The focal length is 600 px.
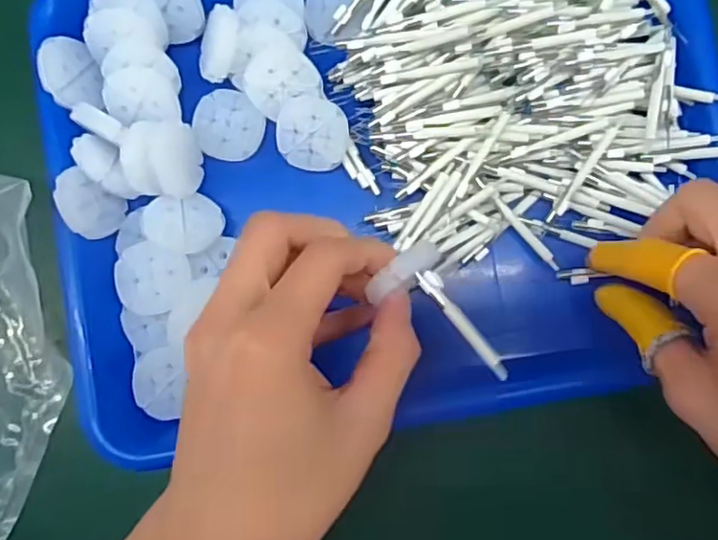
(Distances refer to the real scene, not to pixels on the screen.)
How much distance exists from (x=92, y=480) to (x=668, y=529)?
1.281 feet

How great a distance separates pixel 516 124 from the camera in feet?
0.962

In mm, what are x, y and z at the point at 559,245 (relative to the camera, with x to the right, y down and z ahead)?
(102, -12, 300)

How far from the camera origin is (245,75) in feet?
0.984

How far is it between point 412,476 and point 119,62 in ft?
1.206

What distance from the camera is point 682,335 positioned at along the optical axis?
0.240 m

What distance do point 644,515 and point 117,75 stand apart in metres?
0.457

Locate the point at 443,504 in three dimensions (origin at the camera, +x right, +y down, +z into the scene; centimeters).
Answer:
(6.9, 19.1, 48.9)

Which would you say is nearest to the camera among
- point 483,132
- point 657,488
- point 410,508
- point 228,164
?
point 483,132

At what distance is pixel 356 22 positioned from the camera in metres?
0.304

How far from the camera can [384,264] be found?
248 millimetres

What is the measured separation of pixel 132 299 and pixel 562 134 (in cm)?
22.5

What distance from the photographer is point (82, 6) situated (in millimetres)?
305

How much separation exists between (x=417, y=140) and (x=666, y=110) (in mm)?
119

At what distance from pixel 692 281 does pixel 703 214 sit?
0.035 m

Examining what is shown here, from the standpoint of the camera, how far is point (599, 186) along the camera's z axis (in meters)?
0.293

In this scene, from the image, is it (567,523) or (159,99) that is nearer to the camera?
(159,99)

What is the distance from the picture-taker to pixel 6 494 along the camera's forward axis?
321 mm

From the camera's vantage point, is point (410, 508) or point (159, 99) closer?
point (159, 99)

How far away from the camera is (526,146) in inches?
11.34

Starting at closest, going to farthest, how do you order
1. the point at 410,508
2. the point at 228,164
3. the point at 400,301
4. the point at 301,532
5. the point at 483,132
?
the point at 301,532, the point at 400,301, the point at 483,132, the point at 228,164, the point at 410,508

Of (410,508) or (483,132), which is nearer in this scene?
(483,132)

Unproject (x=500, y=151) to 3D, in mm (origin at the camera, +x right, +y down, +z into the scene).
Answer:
(70, -58, 293)
